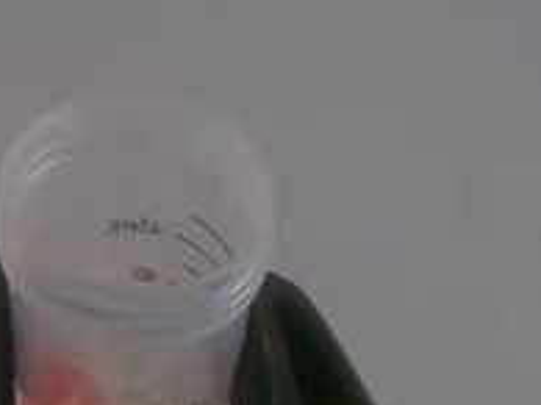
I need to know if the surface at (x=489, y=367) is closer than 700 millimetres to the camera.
Yes.

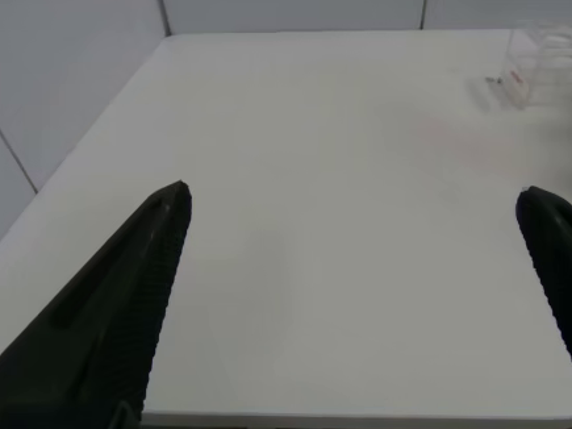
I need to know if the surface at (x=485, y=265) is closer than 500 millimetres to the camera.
Yes.

